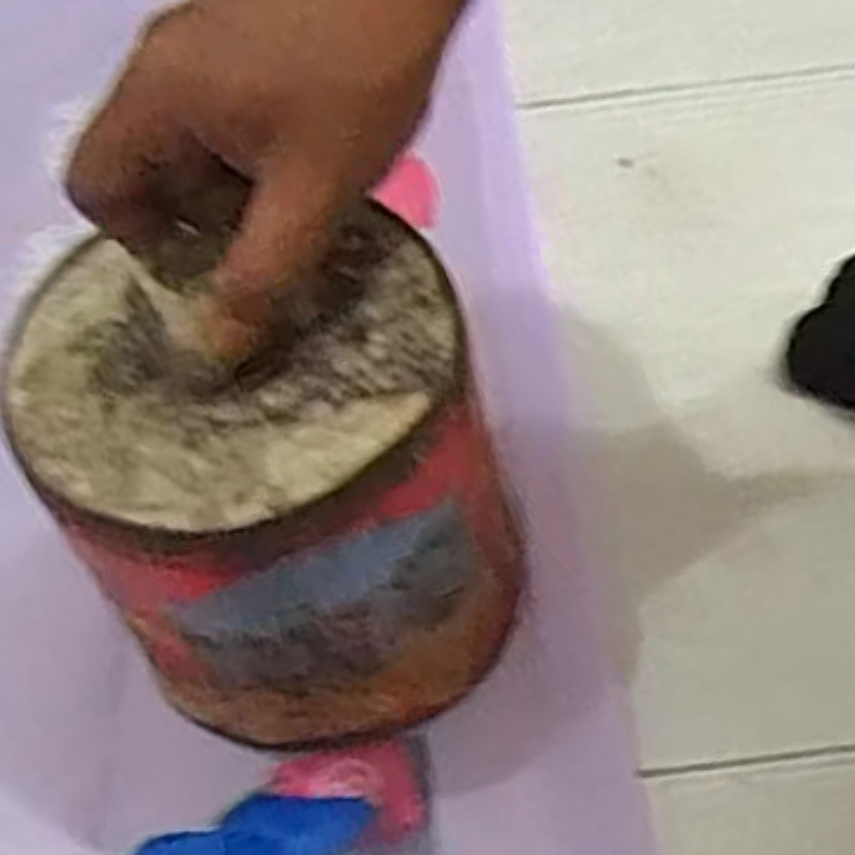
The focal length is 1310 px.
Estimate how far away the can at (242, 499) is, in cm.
44.4
